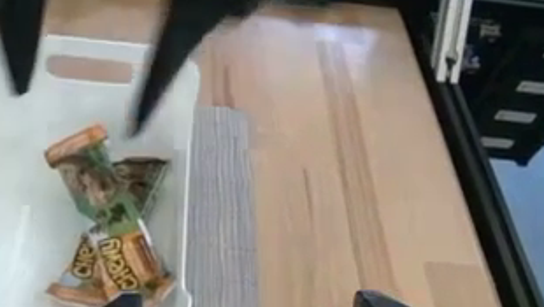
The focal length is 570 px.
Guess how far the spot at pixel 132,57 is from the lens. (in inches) About 14.0 inches from the camera.
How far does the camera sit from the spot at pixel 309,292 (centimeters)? The spot at pixel 309,292 sits about 35.7 centimeters away.
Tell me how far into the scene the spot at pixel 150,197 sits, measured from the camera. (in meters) Its depth is about 0.352 meters.
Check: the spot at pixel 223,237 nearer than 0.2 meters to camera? no
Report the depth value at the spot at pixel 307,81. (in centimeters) I'd say 50.0 centimeters.
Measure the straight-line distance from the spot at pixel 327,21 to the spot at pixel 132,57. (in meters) Best guess: 0.261 meters.
